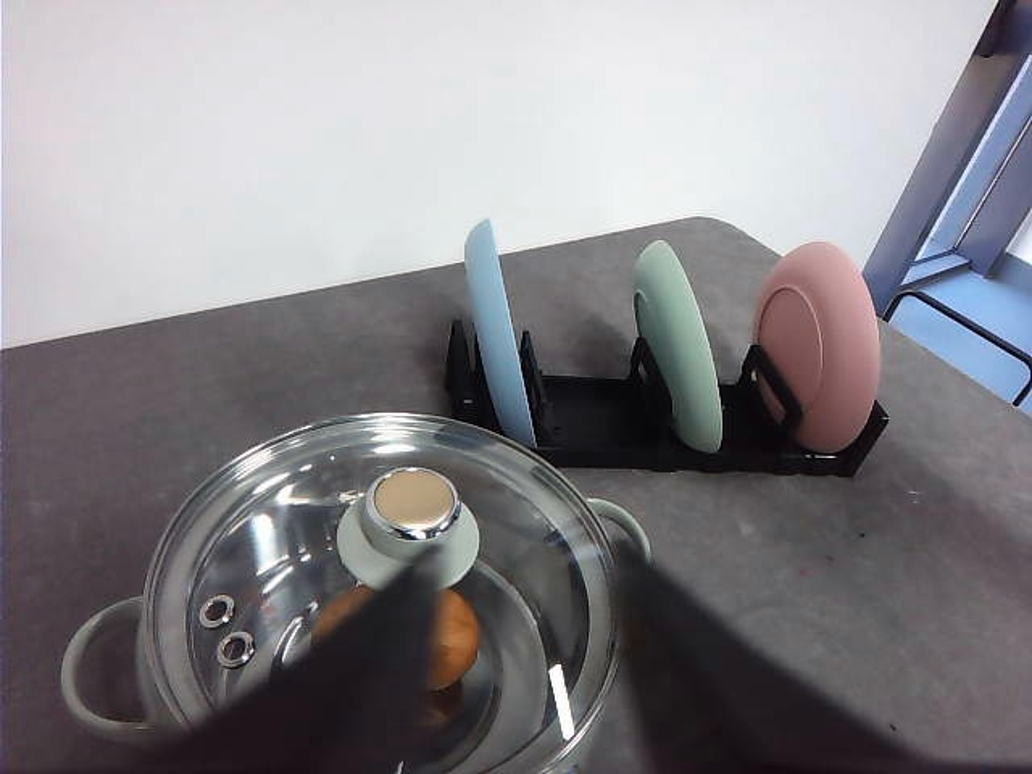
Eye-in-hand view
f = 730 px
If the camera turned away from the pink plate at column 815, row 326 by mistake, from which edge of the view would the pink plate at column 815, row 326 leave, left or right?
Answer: right
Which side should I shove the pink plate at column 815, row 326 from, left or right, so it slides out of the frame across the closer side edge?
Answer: left
